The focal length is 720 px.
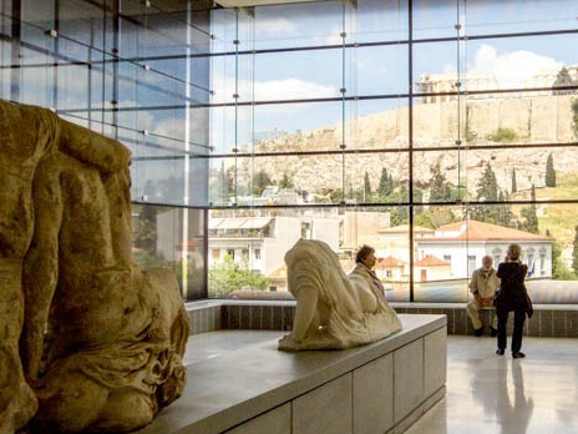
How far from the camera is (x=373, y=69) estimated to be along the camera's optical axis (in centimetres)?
1560

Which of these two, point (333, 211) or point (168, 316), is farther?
point (333, 211)

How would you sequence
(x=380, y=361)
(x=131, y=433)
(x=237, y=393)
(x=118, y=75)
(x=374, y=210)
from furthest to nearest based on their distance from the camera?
(x=374, y=210)
(x=118, y=75)
(x=380, y=361)
(x=237, y=393)
(x=131, y=433)

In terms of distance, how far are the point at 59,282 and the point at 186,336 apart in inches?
34.5

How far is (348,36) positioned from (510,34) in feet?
11.6

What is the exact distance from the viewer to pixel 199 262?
15801 millimetres

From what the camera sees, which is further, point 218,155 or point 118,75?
point 218,155

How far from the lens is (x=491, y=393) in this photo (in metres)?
7.96

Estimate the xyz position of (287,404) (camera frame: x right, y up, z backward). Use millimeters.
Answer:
(3, -1080, -4210)

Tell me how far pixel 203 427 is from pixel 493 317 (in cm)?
1108

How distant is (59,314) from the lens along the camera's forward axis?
338 cm

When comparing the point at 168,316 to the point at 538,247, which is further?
the point at 538,247

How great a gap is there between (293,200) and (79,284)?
1286 cm

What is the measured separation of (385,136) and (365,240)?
2266mm

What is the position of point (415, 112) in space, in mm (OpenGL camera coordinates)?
(2696, 2210, -15117)

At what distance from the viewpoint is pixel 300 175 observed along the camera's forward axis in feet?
52.6

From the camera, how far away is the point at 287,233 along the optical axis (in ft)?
52.9

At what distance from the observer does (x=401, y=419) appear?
6.26 metres

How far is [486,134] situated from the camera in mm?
14572

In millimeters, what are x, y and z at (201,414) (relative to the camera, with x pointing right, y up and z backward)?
(-398, -937, -3543)

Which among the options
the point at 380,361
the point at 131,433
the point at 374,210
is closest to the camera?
the point at 131,433

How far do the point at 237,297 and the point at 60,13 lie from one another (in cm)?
699

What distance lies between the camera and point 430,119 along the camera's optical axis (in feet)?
49.2
